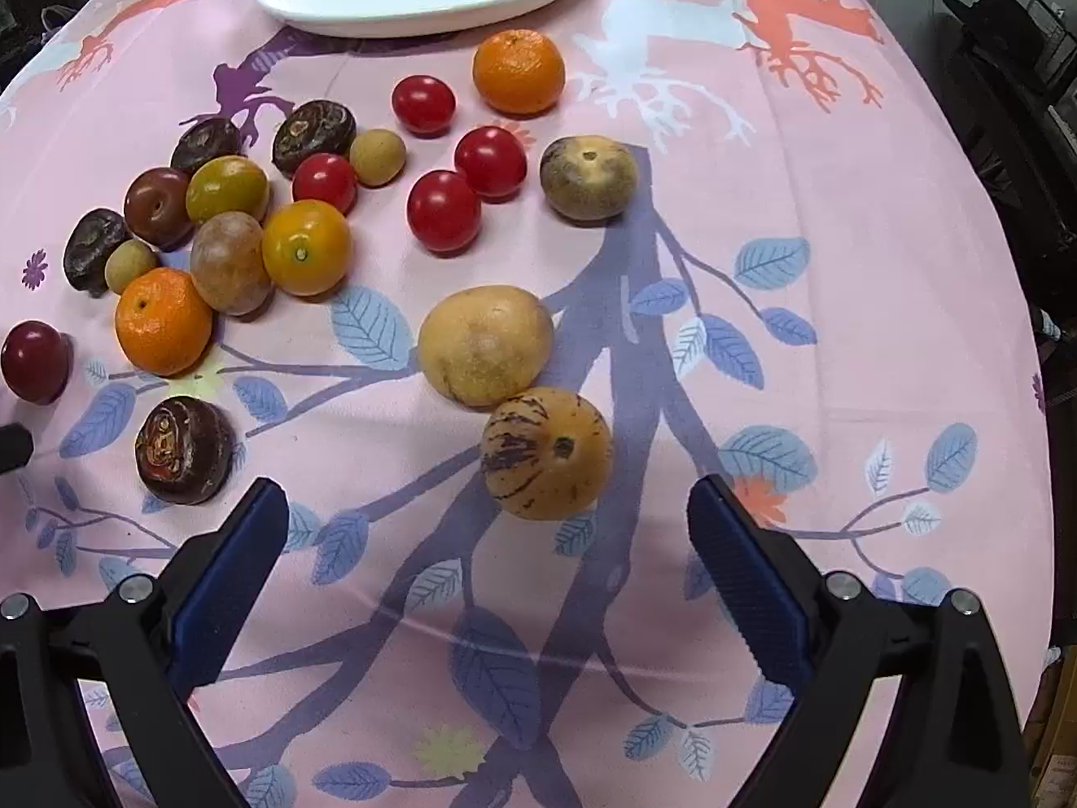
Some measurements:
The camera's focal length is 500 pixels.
If x-coordinates increased from the right edge toward the left edge, would the orange at <164, 319> have a lower x-coordinate than the tan round fruit at <549, 455>?
no
After rotating the frame by 180°, which direction from the orange at <164, 319>, left or right, would you look to find the tan round fruit at <549, 455>?
left
